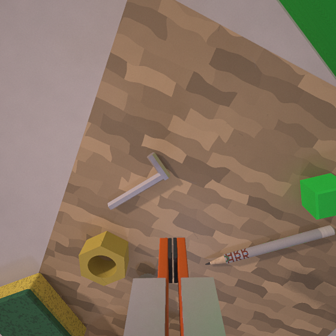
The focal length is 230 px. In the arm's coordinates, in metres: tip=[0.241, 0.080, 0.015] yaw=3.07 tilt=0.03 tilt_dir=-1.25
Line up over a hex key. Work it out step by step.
Hex key: at (144, 184)
Going straight down, the gripper lands at: (172, 201)
Offset right in the image ≈ -0.022 m
Offset up in the image ≈ 0.019 m
Image right, in the arm's axes = (cos(yaw), sin(yaw)) = (cos(3.07), sin(3.07)) = (-0.997, 0.072)
Image up, in the arm's axes = (-sin(yaw), cos(yaw)) = (-0.072, -0.997)
Move = offset right · image right + offset up · image up = -0.022 · (-0.997, 0.072) + 0.019 · (-0.072, -0.997) = (0.021, -0.021) m
New position = tip + move = (0.241, 0.080) + (0.021, -0.021) = (0.262, 0.059) m
Length of the move = √(0.021² + (-0.021)²) = 0.030 m
Lined up before moving (within 0.02 m)? 0.030 ≥ 0.02, so no
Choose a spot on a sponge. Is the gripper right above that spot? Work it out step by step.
Sponge: at (36, 310)
Going straight down, the gripper lands at: (172, 201)
Offset right in the image ≈ -0.127 m
Offset up in the image ≈ -0.097 m
Image right, in the arm's axes = (cos(yaw), sin(yaw)) = (cos(3.07), sin(3.07)) = (-0.997, 0.072)
Image up, in the arm's axes = (-sin(yaw), cos(yaw)) = (-0.072, -0.997)
Move = offset right · image right + offset up · image up = -0.127 · (-0.997, 0.072) + (-0.097) · (-0.072, -0.997) = (0.134, 0.088) m
New position = tip + move = (0.241, 0.080) + (0.134, 0.088) = (0.375, 0.168) m
Length of the move = √(0.134² + 0.088²) = 0.160 m
Lined up (within 0.02 m)? 0.160 ≥ 0.02, so no
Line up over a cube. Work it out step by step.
Cube: at (319, 196)
Going straight down, the gripper lands at: (172, 201)
Offset right in the image ≈ 0.105 m
Offset up in the image ≈ 0.018 m
Image right, in the arm's axes = (cos(yaw), sin(yaw)) = (cos(3.07), sin(3.07)) = (-0.997, 0.072)
Image up, in the arm's axes = (-sin(yaw), cos(yaw)) = (-0.072, -0.997)
Move = offset right · image right + offset up · image up = 0.105 · (-0.997, 0.072) + 0.018 · (-0.072, -0.997) = (-0.106, -0.010) m
New position = tip + move = (0.241, 0.080) + (-0.106, -0.010) = (0.135, 0.070) m
Length of the move = √((-0.106)² + (-0.010)²) = 0.106 m
Lined up before moving (within 0.02 m)? 0.106 ≥ 0.02, so no
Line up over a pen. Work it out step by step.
Pen: at (275, 245)
Going straight down, the gripper lands at: (172, 201)
Offset right in the image ≈ 0.089 m
Offset up in the image ≈ -0.041 m
Image right, in the arm's axes = (cos(yaw), sin(yaw)) = (cos(3.07), sin(3.07)) = (-0.997, 0.072)
Image up, in the arm's axes = (-sin(yaw), cos(yaw)) = (-0.072, -0.997)
Move = offset right · image right + offset up · image up = 0.089 · (-0.997, 0.072) + (-0.041) · (-0.072, -0.997) = (-0.086, 0.047) m
New position = tip + move = (0.241, 0.080) + (-0.086, 0.047) = (0.155, 0.127) m
Length of the move = √((-0.086)² + 0.047²) = 0.098 m
Lined up before moving (within 0.02 m)? 0.098 ≥ 0.02, so no
